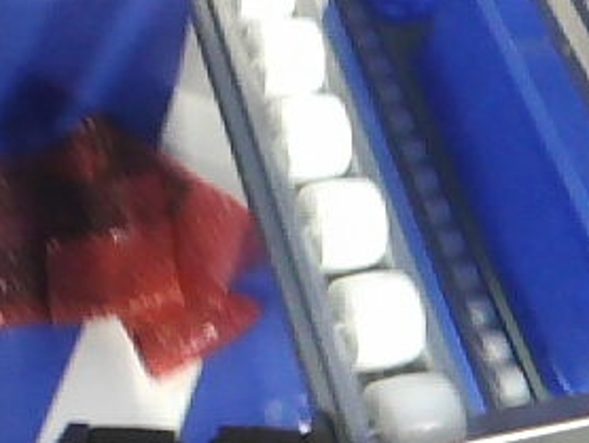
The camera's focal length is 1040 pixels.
<question>Please tell me the depth of pixel (255, 382) as seen from the camera.
[A] 0.442 m
[B] 0.116 m
[C] 0.227 m
[D] 0.861 m</question>
<answer>D</answer>
<question>Please tell me the depth of pixel (113, 107) as seen from the camera.
[A] 0.984 m
[B] 0.448 m</question>
<answer>A</answer>
<question>Please tell me the depth of pixel (238, 378) as seen from the camera.
[A] 1.452 m
[B] 0.856 m
[C] 0.505 m</question>
<answer>B</answer>
<question>Please tell me the depth of pixel (7, 90) as seen from the camera.
[A] 1.390 m
[B] 2.030 m
[C] 0.952 m
[D] 2.963 m</question>
<answer>C</answer>
<question>Please tell me the depth of pixel (151, 39) as seen from the camera.
[A] 0.955 m
[B] 0.354 m
[C] 0.582 m
[D] 1.569 m</question>
<answer>A</answer>
<question>Please tell me the depth of pixel (223, 37) as seen from the camera.
[A] 0.083 m
[B] 0.181 m
[C] 0.849 m
[D] 0.392 m</question>
<answer>D</answer>
